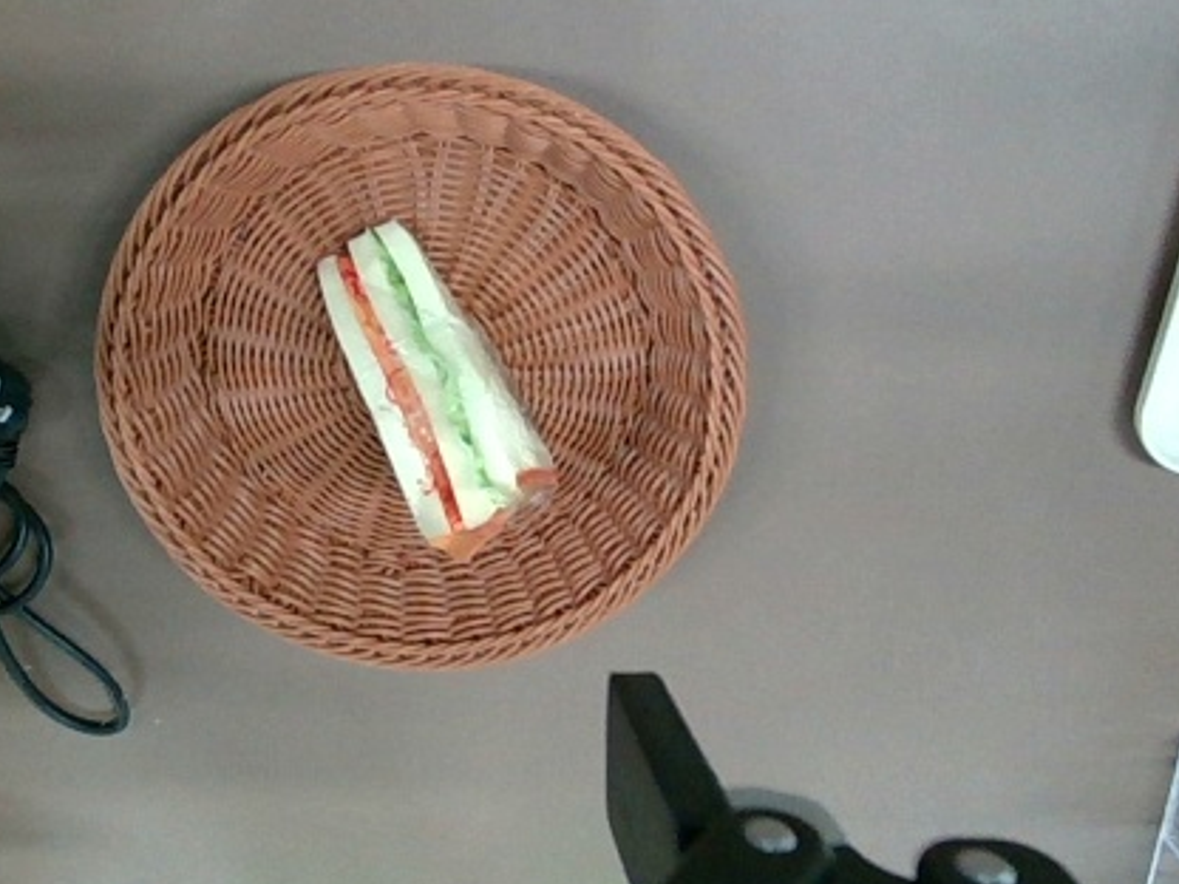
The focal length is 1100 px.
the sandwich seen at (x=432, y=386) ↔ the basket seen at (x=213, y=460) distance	0.149 m
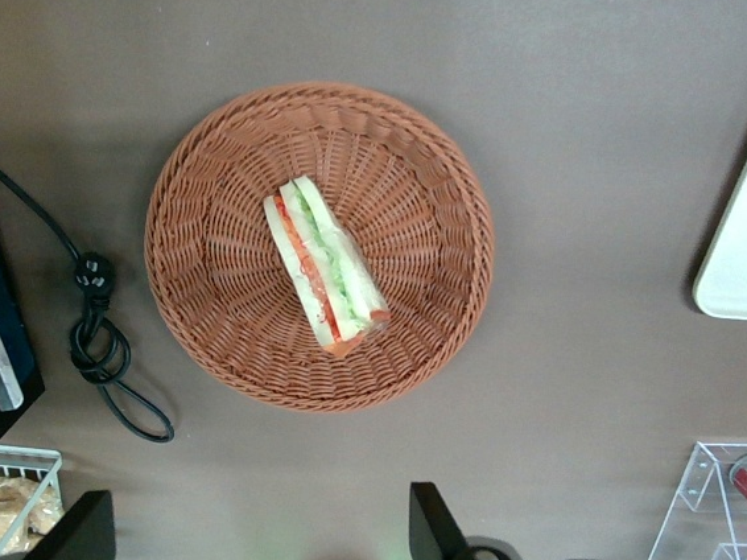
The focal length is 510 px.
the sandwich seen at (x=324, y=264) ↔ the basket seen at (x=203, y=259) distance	0.143 m
